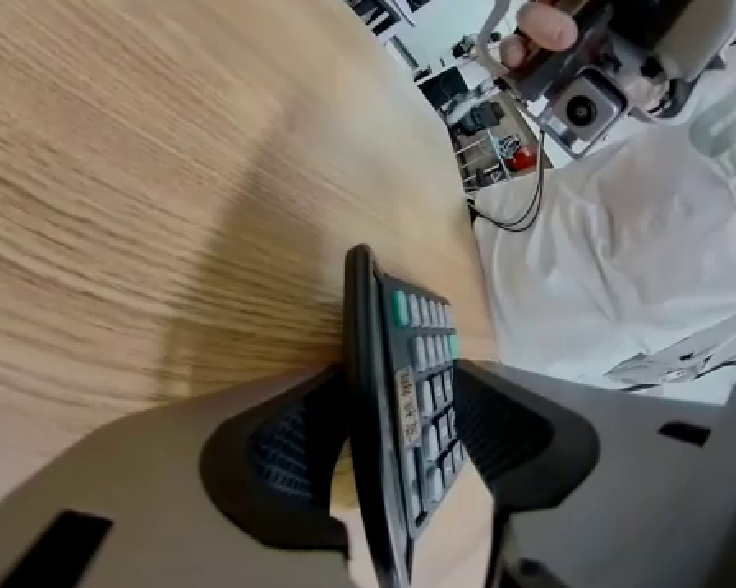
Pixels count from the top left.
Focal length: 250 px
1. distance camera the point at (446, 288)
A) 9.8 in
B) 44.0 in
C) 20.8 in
A
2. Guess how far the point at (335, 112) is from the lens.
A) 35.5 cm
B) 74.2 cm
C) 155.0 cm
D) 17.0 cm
D
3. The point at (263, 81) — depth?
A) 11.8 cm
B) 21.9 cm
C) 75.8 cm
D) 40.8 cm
A
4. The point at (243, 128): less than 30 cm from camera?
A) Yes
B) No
A
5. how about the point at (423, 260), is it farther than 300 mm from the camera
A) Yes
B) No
B
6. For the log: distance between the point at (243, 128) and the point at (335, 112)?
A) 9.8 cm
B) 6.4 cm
A
